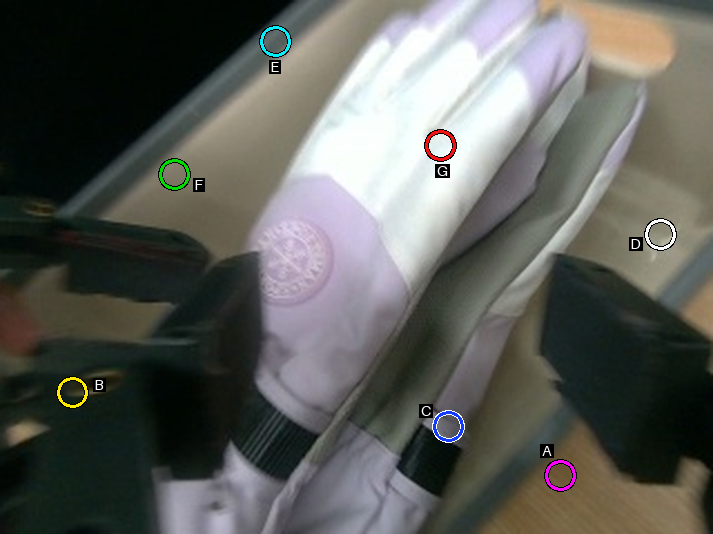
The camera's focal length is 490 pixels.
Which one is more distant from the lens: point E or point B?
Point E.
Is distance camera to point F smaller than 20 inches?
Yes.
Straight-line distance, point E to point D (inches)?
7.3 inches.
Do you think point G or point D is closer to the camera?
Point G.
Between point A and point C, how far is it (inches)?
1.8 inches.
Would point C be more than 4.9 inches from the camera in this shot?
Yes.
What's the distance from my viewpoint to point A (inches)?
6.7 inches.
